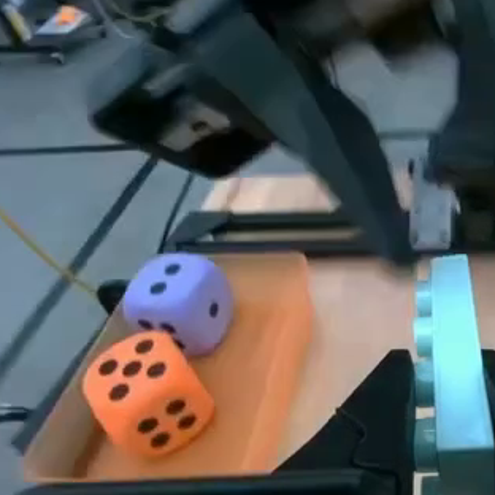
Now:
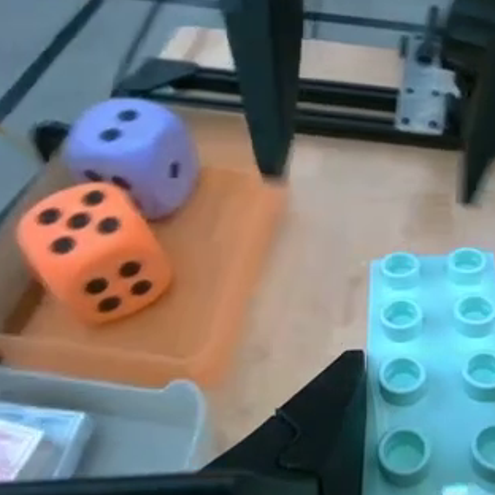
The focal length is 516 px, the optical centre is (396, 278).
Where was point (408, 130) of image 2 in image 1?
[419, 247]
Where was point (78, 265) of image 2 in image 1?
[132, 408]
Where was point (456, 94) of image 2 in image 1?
[458, 210]
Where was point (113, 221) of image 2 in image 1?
[161, 364]
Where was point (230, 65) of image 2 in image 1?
[260, 208]
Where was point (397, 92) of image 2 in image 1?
[408, 213]
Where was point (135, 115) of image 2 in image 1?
[178, 267]
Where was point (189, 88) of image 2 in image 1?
[229, 230]
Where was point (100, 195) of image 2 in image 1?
[150, 343]
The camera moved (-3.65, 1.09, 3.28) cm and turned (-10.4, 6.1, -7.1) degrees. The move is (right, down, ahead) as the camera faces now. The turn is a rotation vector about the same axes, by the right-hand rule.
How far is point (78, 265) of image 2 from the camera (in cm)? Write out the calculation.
Match in image 1: (132, 408)
Lens distortion: small
Without the rotation = (132, 408) rotated by (10.4, -6.1, 7.1) degrees = (57, 279)
Disparity in x = 57 - 78 = -21 px
Pixels from centre = 57 - 396 = -339 px
Depth = (focal length * move right - pixels from centre * move ahead) / disparity = (516 * (-3.65) - (-339) * 3.28) / (-21) = (-1883.4 - (-1111.92)) / (-21) = -771.48 / (-21) = 36.7 cm
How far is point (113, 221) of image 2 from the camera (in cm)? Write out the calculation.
Match in image 1: (161, 364)
Lens distortion: small
Without the rotation = (161, 364) rotated by (10.4, -6.1, 7.1) degrees = (90, 237)
Disparity in x = 90 - 113 = -23 px
Pixels from centre = 90 - 396 = -306 px
Depth = (focal length * move right - pixels from centre * move ahead) / disparity = (516 * (-3.65) - (-306) * 3.28) / (-23) = (-1883.4 - (-1003.68)) / (-23) = -879.72 / (-23) = 38.2 cm
